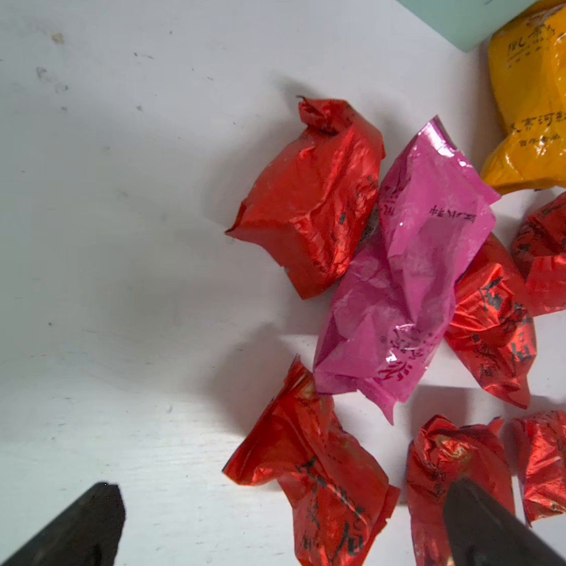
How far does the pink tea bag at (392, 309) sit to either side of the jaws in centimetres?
4.4 centimeters to the right
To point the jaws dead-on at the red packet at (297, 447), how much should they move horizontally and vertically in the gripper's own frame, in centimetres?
0.3 centimeters to the right and 2.0 centimeters down
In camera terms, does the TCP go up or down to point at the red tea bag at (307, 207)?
up
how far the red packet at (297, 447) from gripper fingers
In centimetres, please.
3.9 centimeters
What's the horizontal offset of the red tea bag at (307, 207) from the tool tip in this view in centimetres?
0.8 centimeters to the right
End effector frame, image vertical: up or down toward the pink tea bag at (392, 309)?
up
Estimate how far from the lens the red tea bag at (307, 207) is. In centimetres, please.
13.8 centimeters
